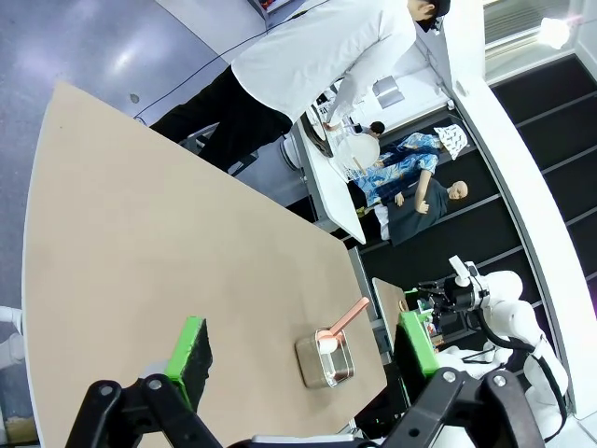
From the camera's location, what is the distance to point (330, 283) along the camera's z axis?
40.44 inches

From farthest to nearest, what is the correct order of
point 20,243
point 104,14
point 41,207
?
point 104,14
point 20,243
point 41,207

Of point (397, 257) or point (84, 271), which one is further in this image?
point (397, 257)

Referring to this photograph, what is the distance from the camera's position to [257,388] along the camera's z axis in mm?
509

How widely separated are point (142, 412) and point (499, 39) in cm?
400.7

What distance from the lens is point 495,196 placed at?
2.899 metres

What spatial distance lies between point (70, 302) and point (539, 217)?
3.352 metres

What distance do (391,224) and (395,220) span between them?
51 millimetres

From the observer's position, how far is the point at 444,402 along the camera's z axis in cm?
8.3

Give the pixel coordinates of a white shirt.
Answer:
[318, 56]

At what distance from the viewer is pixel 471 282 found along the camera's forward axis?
77.6 centimetres

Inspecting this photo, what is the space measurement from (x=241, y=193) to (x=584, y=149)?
3.405 m

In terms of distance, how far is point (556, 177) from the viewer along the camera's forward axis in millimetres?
2521

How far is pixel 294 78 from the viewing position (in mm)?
1090

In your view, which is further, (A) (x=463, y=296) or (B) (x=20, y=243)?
(B) (x=20, y=243)

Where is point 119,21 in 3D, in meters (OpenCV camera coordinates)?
(-1.247, -1.459, 1.827)

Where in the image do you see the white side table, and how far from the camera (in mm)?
(326,192), 1468 mm

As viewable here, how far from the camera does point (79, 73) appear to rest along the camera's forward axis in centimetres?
139.3

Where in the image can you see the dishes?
(357, 147)

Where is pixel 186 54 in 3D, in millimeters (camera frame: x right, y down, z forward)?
(-970, -1517, 2571)
